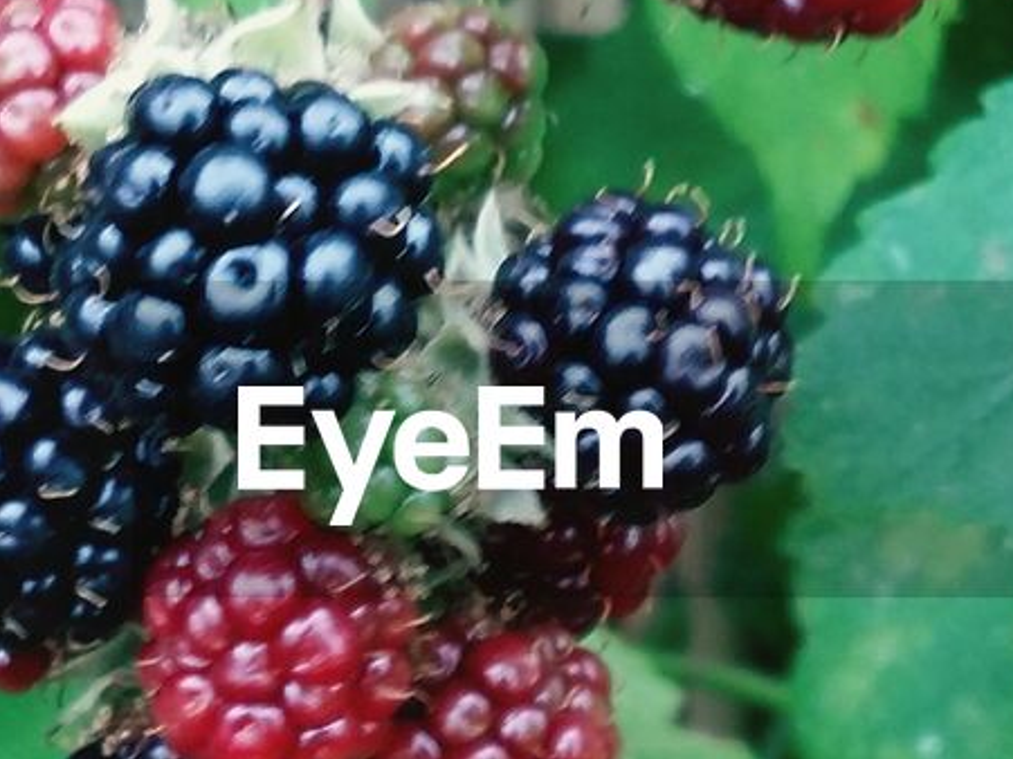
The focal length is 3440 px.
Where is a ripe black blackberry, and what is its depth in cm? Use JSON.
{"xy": [243, 245], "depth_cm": 17.1}
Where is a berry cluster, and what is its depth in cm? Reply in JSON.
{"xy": [259, 584], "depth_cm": 18.4}
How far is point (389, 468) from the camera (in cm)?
18.6
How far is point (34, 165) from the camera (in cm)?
19.1
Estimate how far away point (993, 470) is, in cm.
19.7
